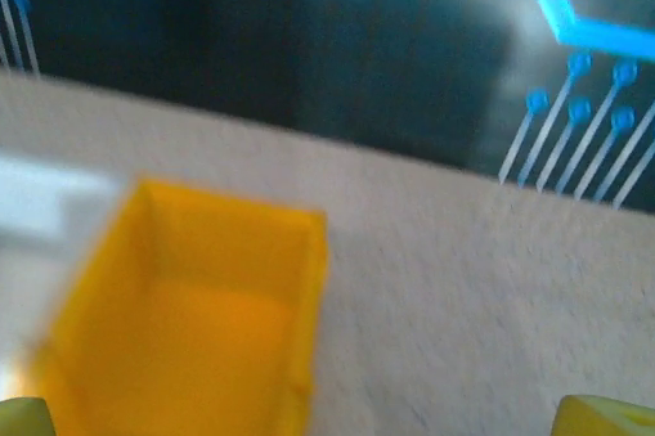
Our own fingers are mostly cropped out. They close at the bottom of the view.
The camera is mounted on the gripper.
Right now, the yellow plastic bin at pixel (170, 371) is 23 cm from the gripper tips.
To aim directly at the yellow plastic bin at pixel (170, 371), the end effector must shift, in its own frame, down.
